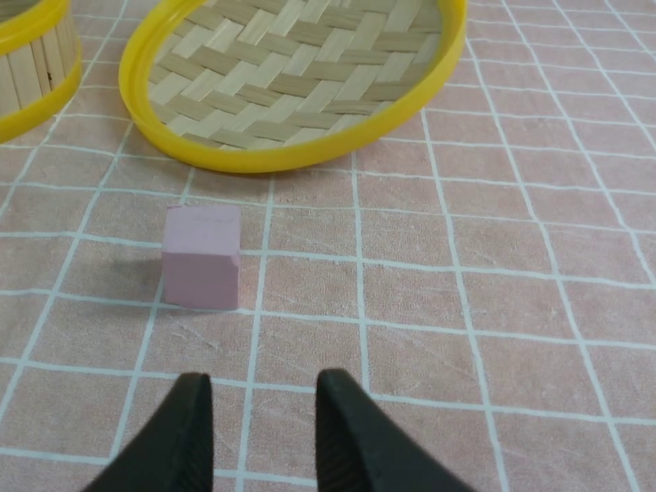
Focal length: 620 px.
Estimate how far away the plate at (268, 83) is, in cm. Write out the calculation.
Actual size: about 20.2 cm
Edges: (119, 86), (442, 86)
Size in the image = 442 - 119 = 323 px
Distance from the camera = focal length * actual size / size in the image = 620 * 20.2 / 323 = 38.8 cm
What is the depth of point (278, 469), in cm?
23.1
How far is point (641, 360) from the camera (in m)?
0.270
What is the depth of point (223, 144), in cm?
37.3
